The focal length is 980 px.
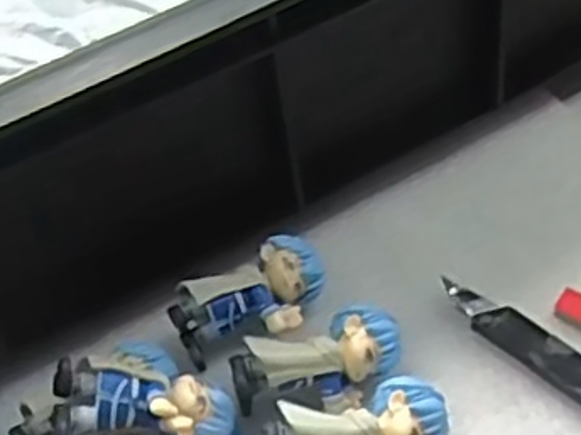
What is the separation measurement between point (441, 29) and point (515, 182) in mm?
73

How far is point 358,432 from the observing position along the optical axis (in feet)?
1.07

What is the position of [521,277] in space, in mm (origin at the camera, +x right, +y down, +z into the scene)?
(89, 23, 390)

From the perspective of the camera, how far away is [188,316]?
0.37 m

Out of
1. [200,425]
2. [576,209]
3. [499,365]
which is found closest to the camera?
[200,425]

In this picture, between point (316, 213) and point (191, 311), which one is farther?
point (316, 213)

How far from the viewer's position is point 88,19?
416 millimetres

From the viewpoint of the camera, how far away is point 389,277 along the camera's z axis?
396mm

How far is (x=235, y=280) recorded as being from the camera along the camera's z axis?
372 mm

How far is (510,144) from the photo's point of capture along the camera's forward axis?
17.35 inches

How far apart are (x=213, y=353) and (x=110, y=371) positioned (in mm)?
57

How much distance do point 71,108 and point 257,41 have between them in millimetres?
70

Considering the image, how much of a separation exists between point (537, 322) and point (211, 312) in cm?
12.1

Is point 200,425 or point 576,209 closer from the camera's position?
point 200,425

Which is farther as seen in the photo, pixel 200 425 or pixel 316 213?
pixel 316 213

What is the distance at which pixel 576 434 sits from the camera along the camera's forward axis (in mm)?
350

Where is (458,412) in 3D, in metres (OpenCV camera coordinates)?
(0.060, 0.070, 0.360)

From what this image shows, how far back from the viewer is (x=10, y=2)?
1.398 ft

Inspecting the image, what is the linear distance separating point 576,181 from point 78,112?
0.22m

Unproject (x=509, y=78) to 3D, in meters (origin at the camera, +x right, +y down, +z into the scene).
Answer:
(0.094, -0.060, 0.429)

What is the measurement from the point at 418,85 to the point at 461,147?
0.121 feet

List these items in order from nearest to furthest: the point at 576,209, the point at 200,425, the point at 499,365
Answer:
the point at 200,425 → the point at 499,365 → the point at 576,209

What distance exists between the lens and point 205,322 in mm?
374
